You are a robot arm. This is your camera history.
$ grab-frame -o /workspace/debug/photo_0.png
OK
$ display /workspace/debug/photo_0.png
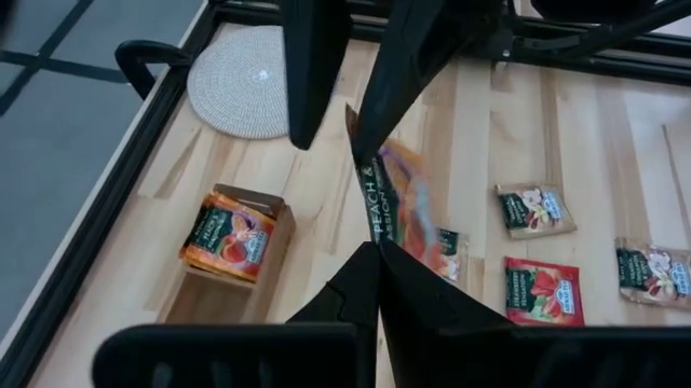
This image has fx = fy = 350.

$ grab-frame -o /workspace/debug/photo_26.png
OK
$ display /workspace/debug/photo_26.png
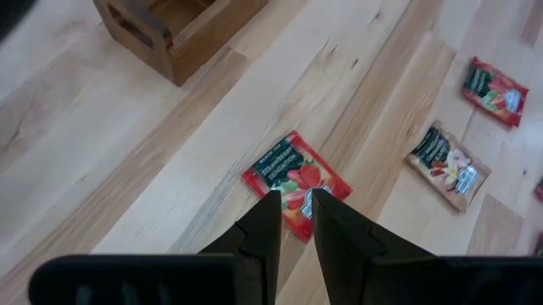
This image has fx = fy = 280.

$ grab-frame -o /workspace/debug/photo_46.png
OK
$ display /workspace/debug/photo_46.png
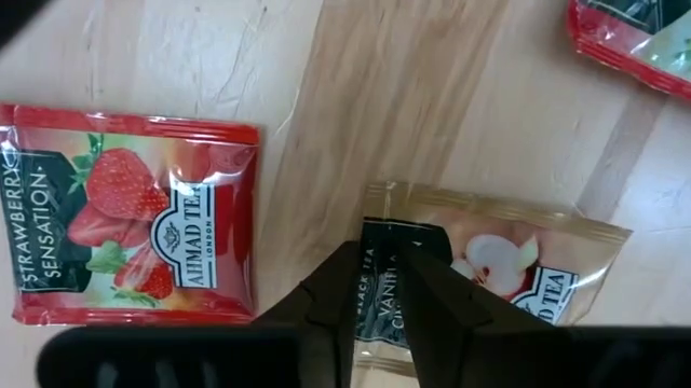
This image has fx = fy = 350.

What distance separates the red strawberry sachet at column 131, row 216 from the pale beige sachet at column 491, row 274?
0.099 metres.
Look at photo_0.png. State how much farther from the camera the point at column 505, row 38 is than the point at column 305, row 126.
0.347 metres.
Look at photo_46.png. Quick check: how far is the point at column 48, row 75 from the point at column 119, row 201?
0.033 metres.
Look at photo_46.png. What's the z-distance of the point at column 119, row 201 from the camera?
0.088 metres.
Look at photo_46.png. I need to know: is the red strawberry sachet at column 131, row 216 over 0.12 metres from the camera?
No.
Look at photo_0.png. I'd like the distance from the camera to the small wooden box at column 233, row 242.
0.322 metres.
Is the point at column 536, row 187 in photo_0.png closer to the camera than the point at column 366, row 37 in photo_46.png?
No.
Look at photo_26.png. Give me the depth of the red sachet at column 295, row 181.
0.235 metres.
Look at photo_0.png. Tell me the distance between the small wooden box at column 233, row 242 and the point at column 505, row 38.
0.436 metres.
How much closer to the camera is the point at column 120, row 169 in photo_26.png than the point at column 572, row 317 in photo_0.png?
0.121 metres.
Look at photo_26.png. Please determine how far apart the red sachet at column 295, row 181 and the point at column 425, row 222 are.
0.128 metres.
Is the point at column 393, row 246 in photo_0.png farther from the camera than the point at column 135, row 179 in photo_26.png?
No.
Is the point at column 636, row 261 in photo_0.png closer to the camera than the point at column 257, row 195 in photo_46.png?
No.
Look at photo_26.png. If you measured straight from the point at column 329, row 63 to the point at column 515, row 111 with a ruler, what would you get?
0.221 metres.
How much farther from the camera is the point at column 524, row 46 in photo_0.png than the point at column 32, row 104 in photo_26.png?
0.257 metres.
